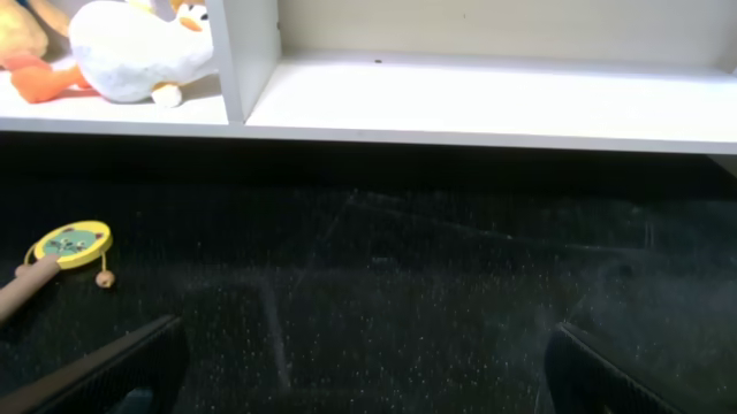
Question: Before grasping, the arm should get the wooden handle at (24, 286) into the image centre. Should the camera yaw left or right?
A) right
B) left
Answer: B

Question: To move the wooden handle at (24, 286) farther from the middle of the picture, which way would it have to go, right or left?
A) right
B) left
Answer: B

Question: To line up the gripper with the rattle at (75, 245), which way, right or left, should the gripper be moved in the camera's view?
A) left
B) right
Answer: A

